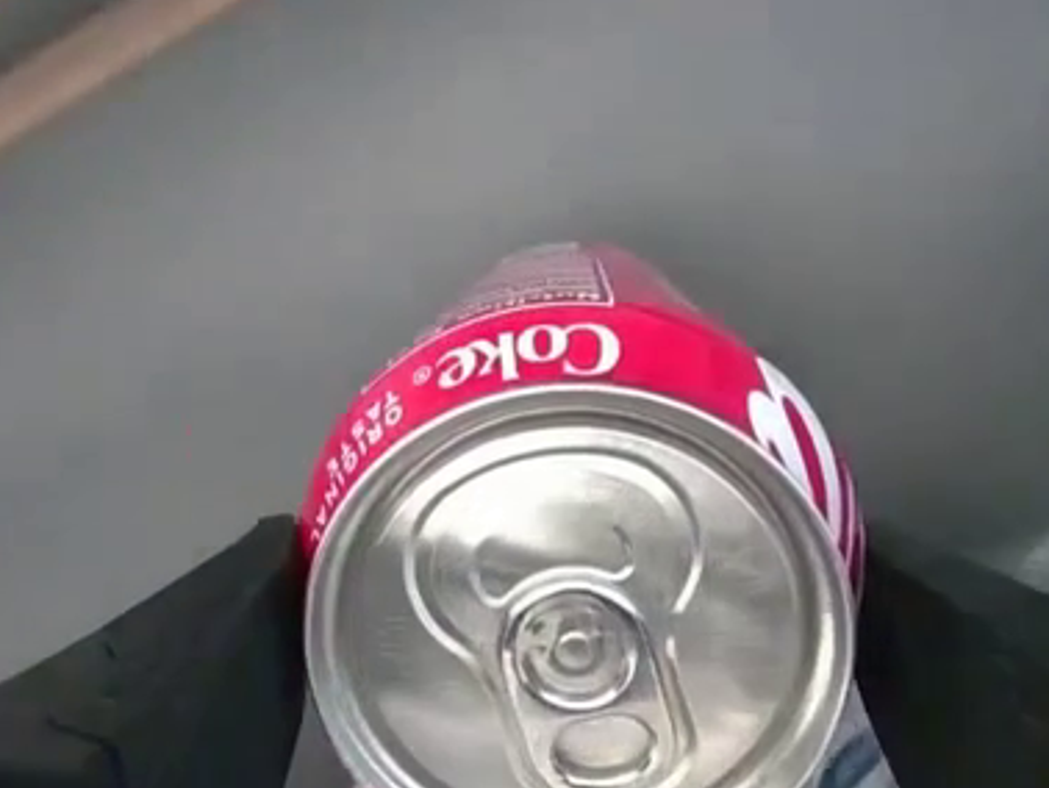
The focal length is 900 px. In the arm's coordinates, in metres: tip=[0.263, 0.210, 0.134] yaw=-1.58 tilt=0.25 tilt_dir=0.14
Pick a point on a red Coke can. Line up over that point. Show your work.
Red Coke can: at (570, 631)
Going straight down, the gripper lands at: (593, 570)
Error right in the picture ≈ -0.004 m
Error up in the picture ≈ 0.000 m
Picture right, in the arm's axes = (cos(yaw), sin(yaw)) = (cos(-1.58), sin(-1.58)) = (-0.009, -1.000)
Picture up, in the arm's axes = (-sin(yaw), cos(yaw)) = (1.000, -0.009)
Move = error right × picture right + error up × picture up = -0.004 × (-0.009, -1.000) + 0.000 × (1.000, -0.009) = (0.000, 0.004) m
Goal = tip + move = (0.263, 0.210) + (0.000, 0.004) = (0.263, 0.214) m
Length of the move = √(0.000² + 0.004²) = 0.004 m
Lined up before the move (within 0.02 m)? 0.004 < 0.02, so yes
